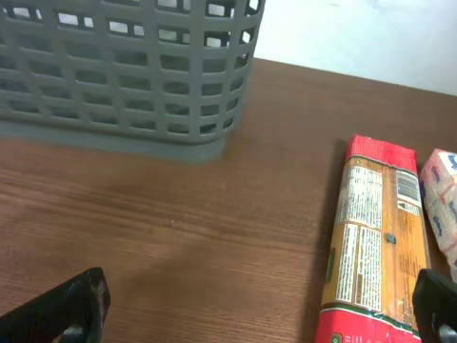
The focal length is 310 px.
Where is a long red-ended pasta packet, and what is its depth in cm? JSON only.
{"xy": [377, 257], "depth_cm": 24.9}
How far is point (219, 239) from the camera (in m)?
0.275
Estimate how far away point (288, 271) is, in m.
0.263
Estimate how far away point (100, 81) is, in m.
0.263
